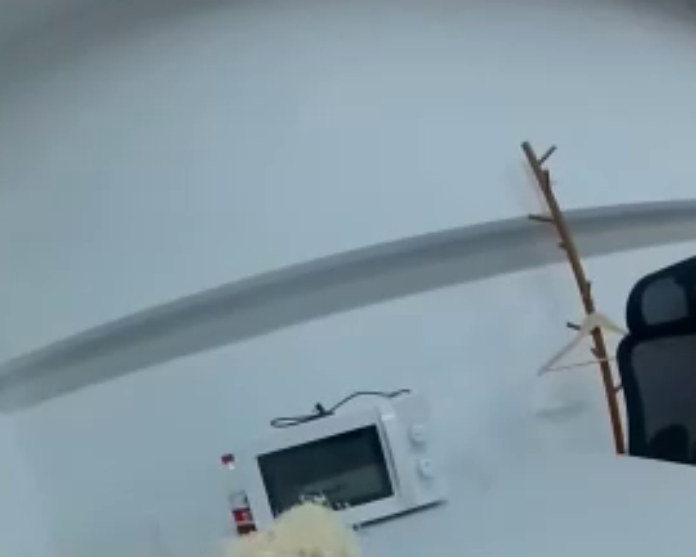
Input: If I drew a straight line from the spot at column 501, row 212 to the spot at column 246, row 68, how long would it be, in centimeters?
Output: Best guess: 107.2 cm.
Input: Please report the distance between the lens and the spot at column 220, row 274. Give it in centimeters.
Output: Approximately 120.5 cm.
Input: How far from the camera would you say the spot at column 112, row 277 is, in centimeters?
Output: 115.9 cm from the camera.
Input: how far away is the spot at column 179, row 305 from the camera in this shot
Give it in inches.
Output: Close to 47.6 in.
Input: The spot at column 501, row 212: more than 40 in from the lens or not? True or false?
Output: true
